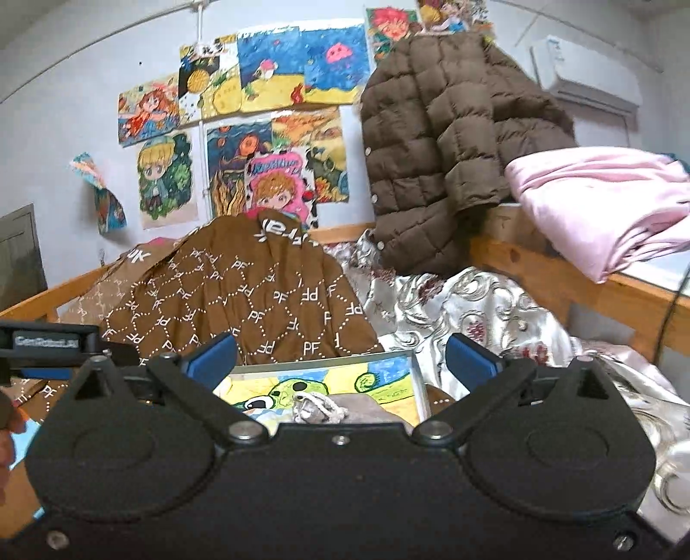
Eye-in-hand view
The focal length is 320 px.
front-most of the wooden bed rail located at column 539, row 267, pixel column 334, row 5	wooden bed rail located at column 539, row 267
the wooden bed rail located at column 539, row 267 distance from the brown padded jacket located at column 440, row 142 (mm)	356
pixel column 610, row 274 depth from viewpoint (mm)	347
lens-to-brown padded jacket located at column 440, row 142 distance (mm)	662
distance camera to pixel column 176, row 173 (mm)	1047
camera-to-pixel column 362, row 4 distance (mm)	1062
